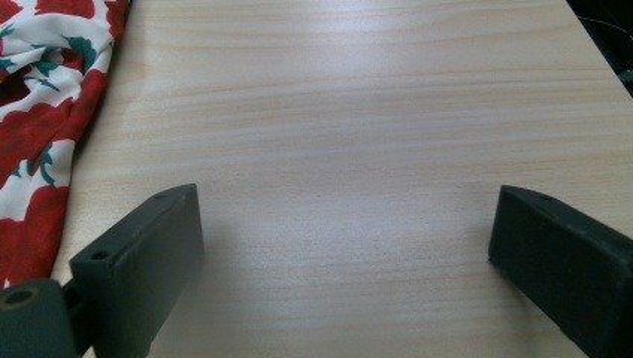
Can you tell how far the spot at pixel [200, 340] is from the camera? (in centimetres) I'd say 8.6 cm.
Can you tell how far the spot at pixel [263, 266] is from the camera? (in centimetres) I'd say 9.6 cm.
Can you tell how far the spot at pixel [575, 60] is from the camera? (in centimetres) I'd say 13.6 cm.
